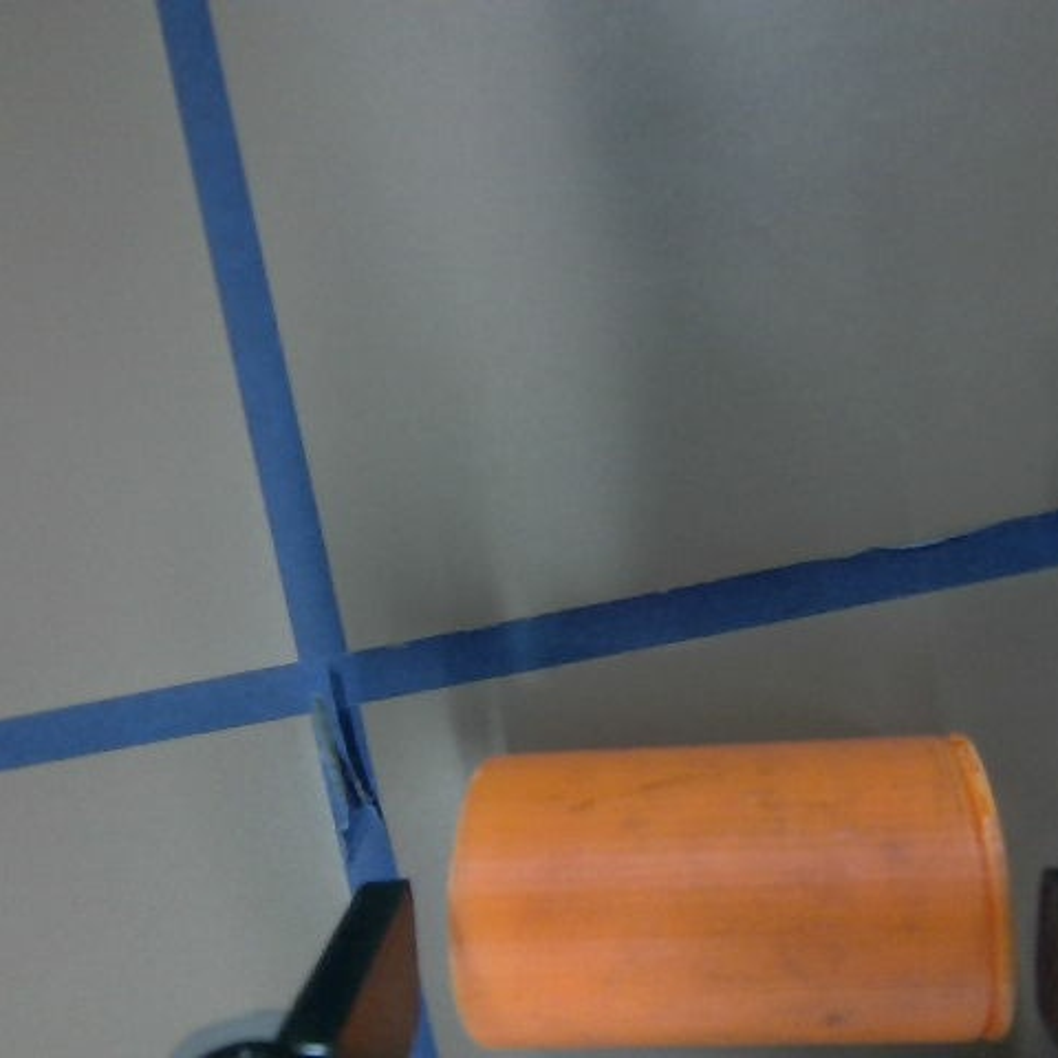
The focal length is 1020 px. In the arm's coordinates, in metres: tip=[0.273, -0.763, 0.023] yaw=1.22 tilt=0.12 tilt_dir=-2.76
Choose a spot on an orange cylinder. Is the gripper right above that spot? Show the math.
Orange cylinder: pixel (810, 838)
Spot straight below the gripper: (717, 899)
Gap right in the picture ≈ 0.014 m
Gap up in the picture ≈ 0.012 m
Picture right, in the arm's axes = (cos(yaw), sin(yaw)) = (cos(1.22), sin(1.22)) = (0.344, 0.939)
Picture up, in the arm's axes = (-sin(yaw), cos(yaw)) = (-0.939, 0.344)
Move = gap right · picture right + gap up · picture up = 0.014 · (0.344, 0.939) + 0.012 · (-0.939, 0.344) = (-0.006, 0.017) m
Target = tip + move = (0.273, -0.763) + (-0.006, 0.017) = (0.267, -0.746) m
Distance to move = √((-0.006)² + 0.017²) = 0.018 m
Lined up (within 0.02 m)? 0.018 < 0.02, so yes
